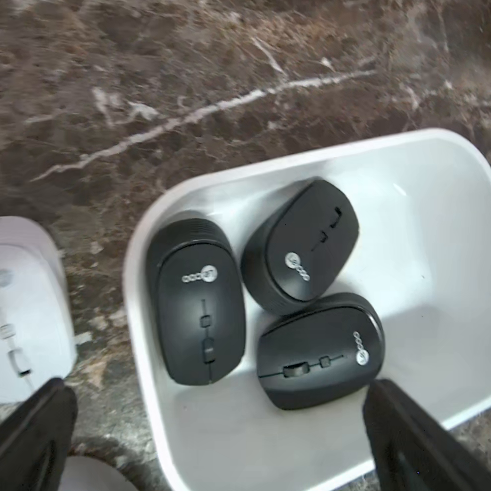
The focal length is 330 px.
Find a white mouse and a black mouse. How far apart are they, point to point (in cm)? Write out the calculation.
White mouse: at (3, 287), depth ≈ 17.5 cm
Black mouse: at (321, 351), depth ≈ 21.3 cm
Gap across the image ≈ 18.4 cm
Depth gap = 21.3 - 17.5 = 3.8 cm
Total distance = √(gap across the image² + depth gap²) = √(18.4² + 3.8²) = 18.8 cm
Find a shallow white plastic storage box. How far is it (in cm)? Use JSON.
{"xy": [431, 264], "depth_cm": 26.9}
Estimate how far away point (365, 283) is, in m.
0.26
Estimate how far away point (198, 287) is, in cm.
19.5
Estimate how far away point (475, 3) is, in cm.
31.0
